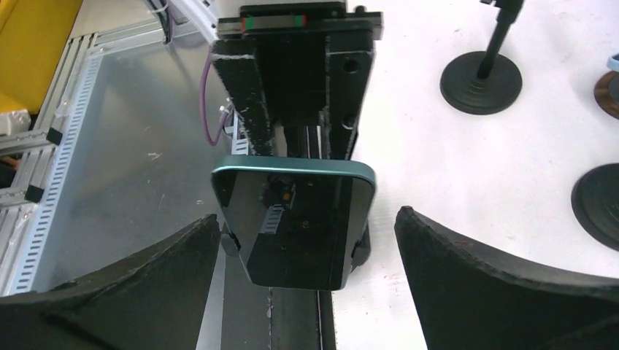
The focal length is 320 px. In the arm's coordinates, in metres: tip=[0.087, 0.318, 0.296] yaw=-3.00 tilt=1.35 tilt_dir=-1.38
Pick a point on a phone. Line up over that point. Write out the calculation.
Phone: pixel (295, 200)
Where the gripper would land: (308, 217)
Offset right in the image ≈ -0.004 m
Offset up in the image ≈ 0.005 m
Image right, in the arm's axes = (cos(yaw), sin(yaw)) = (cos(-3.00), sin(-3.00)) = (-0.990, -0.141)
Image up, in the arm's axes = (-sin(yaw), cos(yaw)) = (0.141, -0.990)
Move = offset right × image right + offset up × image up = -0.004 × (-0.990, -0.141) + 0.005 × (0.141, -0.990) = (0.005, -0.004) m
New position = tip + move = (0.087, 0.318) + (0.005, -0.004) = (0.092, 0.314) m
Distance to move = √(0.005² + (-0.004)²) = 0.006 m
Lined up to begin with (within 0.02 m)? 0.006 < 0.02, so yes
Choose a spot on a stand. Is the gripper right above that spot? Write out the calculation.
Stand: pixel (482, 78)
Where the gripper would land: (308, 217)
Offset right in the image ≈ 0.210 m
Offset up in the image ≈ 0.289 m
Image right, in the arm's axes = (cos(yaw), sin(yaw)) = (cos(-3.00), sin(-3.00)) = (-0.990, -0.141)
Image up, in the arm's axes = (-sin(yaw), cos(yaw)) = (0.141, -0.990)
Move = offset right × image right + offset up × image up = 0.210 × (-0.990, -0.141) + 0.289 × (0.141, -0.990) = (-0.167, -0.316) m
New position = tip + move = (0.087, 0.318) + (-0.167, -0.316) = (-0.080, 0.002) m
Distance to move = √((-0.167)² + (-0.316)²) = 0.357 m
Lined up (within 0.02 m)? 0.357 ≥ 0.02, so no
